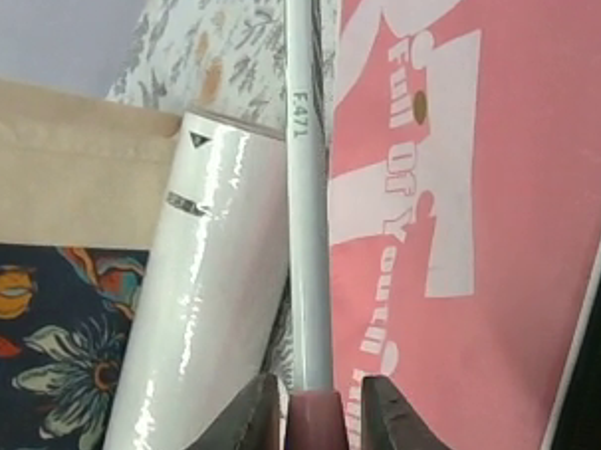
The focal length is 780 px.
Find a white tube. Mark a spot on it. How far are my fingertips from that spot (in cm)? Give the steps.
Where the fingertips would meet: at (316, 401), depth ≈ 14.9 cm
White tube: at (213, 282), depth ≈ 34.4 cm
Ahead = object depth - fingertip depth = 34.4 - 14.9 = 19.5 cm
Right of the fingertips ≈ -4.8 cm
Down from the fingertips ≈ -2.7 cm
Total distance = √(ahead² + right² + down²) = √(19.5² + (-4.8)² + (-2.7)²) = 20.3 cm
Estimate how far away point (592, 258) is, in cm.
19.9
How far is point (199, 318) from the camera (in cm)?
34.9
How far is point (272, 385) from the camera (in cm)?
14.3
